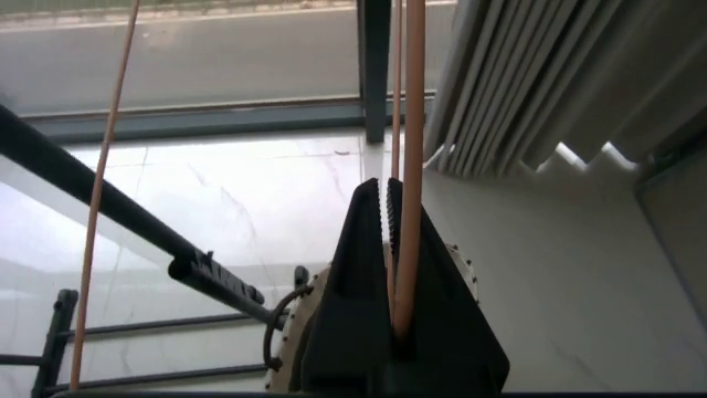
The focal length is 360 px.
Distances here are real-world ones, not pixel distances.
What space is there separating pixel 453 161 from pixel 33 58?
132.9cm

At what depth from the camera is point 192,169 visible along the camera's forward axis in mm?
1257

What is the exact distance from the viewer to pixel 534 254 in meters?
1.095

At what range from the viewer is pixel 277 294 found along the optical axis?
3.556ft

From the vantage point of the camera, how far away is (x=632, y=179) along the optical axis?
1.188 metres

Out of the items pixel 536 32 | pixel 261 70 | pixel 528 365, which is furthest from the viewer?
pixel 261 70

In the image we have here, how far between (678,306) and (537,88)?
777 millimetres

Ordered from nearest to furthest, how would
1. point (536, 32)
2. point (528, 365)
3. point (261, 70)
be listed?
point (536, 32), point (528, 365), point (261, 70)

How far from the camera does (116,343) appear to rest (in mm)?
1039

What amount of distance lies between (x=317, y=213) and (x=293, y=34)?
0.551m

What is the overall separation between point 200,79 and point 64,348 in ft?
2.987

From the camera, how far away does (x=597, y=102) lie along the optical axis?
0.997 m

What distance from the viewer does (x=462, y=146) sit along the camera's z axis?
1.091 meters

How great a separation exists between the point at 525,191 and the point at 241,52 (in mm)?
1006

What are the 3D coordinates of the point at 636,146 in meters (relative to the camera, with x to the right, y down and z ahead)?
(0.922, -0.176, 1.146)

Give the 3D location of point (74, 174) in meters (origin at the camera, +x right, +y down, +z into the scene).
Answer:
(-0.180, -0.017, 0.230)

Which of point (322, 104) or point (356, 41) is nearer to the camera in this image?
point (356, 41)

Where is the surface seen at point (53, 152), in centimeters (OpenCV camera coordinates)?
(-18.2, -3.0, 21.6)

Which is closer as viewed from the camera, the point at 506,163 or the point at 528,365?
the point at 528,365

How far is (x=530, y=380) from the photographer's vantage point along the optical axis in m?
0.963

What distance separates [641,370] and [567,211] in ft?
1.557

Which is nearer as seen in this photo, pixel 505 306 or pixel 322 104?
pixel 505 306

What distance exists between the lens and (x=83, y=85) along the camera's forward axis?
1.180 metres
